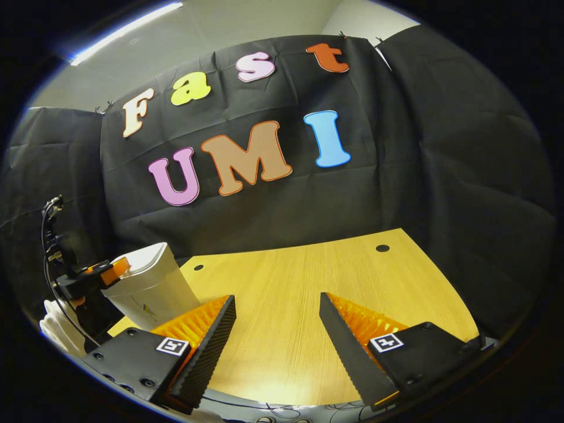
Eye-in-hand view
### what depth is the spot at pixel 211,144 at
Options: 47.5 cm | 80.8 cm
80.8 cm

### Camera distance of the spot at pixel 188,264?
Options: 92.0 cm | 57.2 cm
92.0 cm

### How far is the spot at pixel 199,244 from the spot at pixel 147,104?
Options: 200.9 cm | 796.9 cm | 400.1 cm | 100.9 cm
100.9 cm

